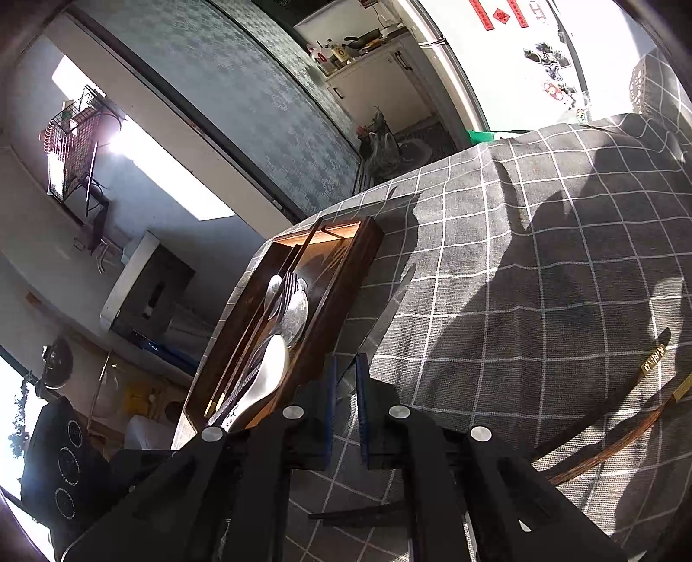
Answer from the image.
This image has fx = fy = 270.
**Question:** 500 millimetres — is the spot at (395, 300) closer than that to the camera?
**Answer:** yes

**Question:** I need to know which of the spot at (518, 132) and the spot at (230, 352) is farther from the camera.
**Answer:** The spot at (518, 132).

**Question:** Please compare the spot at (573, 320) and the spot at (282, 349) and say which is nearer to the camera.
**Answer:** The spot at (573, 320), it seems.

**Question:** Give me the direct distance from the spot at (412, 111) to the spot at (395, 300). Report lengths in mm.
**Answer:** Straight line: 1957 millimetres.

**Question:** What depth does the camera see the spot at (317, 71) at (mm)?
**Answer:** Maybe 1429 millimetres.

**Question:** How far back from the lens is the spot at (412, 111) (mm)?
**Answer:** Maybe 1577 millimetres.

